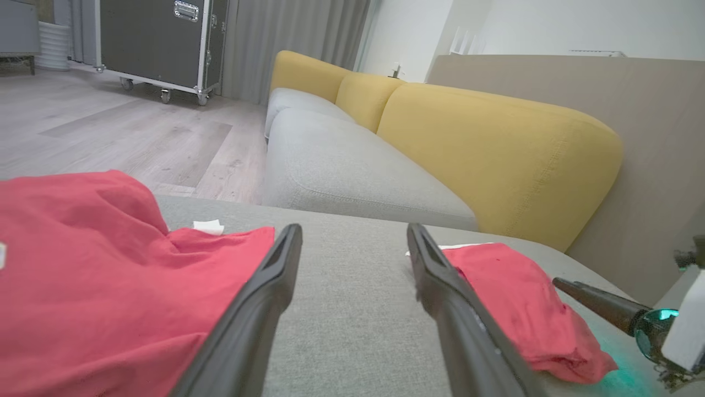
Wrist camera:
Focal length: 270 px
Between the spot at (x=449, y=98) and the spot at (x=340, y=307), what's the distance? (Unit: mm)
1068 mm.

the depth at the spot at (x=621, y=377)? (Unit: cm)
25.5 cm.

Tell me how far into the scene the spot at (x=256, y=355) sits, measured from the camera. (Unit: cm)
6.2 cm.

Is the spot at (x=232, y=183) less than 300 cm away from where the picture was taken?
Yes.

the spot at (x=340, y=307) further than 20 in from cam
No.

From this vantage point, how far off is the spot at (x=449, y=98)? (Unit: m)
1.068 m.

